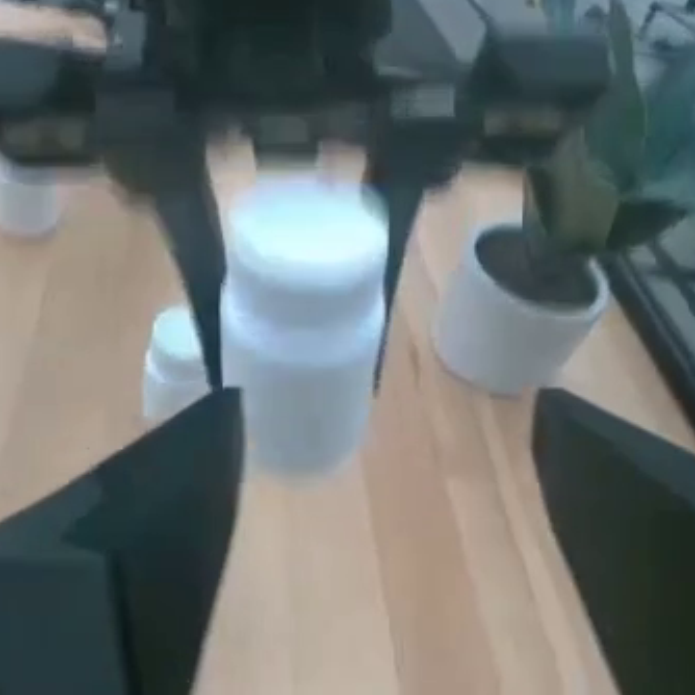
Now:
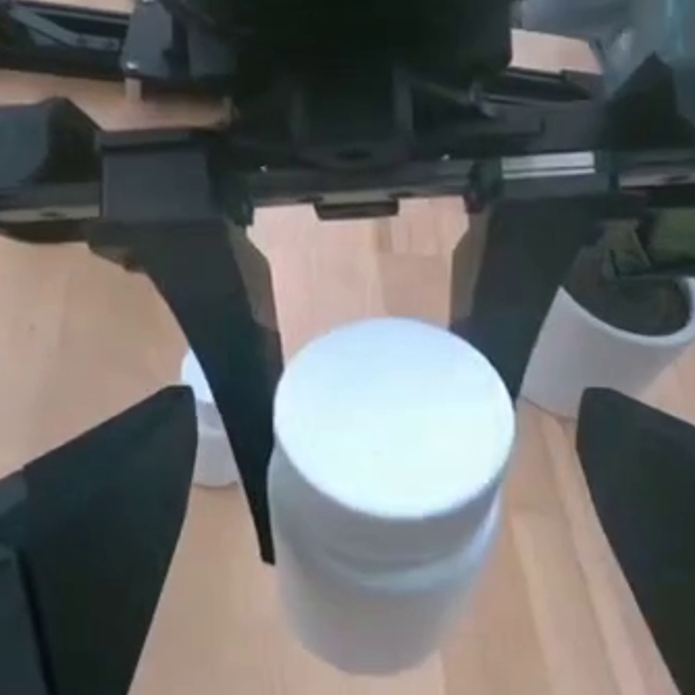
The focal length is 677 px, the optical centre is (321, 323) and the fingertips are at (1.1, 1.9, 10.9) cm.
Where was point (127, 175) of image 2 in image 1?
[114, 106]
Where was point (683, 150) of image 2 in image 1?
[517, 101]
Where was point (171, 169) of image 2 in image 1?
[148, 101]
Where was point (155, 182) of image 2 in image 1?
[135, 110]
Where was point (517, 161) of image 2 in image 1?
[401, 105]
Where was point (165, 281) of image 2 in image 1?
[149, 187]
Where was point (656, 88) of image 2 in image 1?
[489, 53]
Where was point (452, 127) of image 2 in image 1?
[353, 74]
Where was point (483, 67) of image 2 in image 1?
[374, 32]
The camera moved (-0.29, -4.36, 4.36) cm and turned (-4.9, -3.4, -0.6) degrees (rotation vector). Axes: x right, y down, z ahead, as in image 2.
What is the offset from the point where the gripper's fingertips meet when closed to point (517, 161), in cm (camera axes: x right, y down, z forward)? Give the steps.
Match in image 1: (401, 105)
Lens distortion: small
With the camera's turn undone = (401, 105) rotated by (4.9, 3.4, 0.6) degrees = (448, 38)
Parallax in y = 38 - 161 = -123 px
Pixels from centre = 38 - 323 = -285 px
Depth = (focal length × move down - pixels from centre × move ahead) / parallax = (677 × (-4.36) - (-285) × 4.36) / (-123) = (-2951.72 - (-1242.6)) / (-123) = -1709.12 / (-123) = 13.9 cm
Right of the camera = (x - centre x) × depth / focal length = (517 - 321) × 13.9 / 677 = 4.0 cm
Down from the camera = (y - centre y) × depth / focal length = (161 - 323) × 13.9 / 677 = -3.3 cm
From the fingertips = (right, down, depth) - fingertips = (4.0, -3.3, 13.9) - (1.1, 1.9, 10.9) = (2.9, -5.2, 3.0) cm
Between the fingers? no
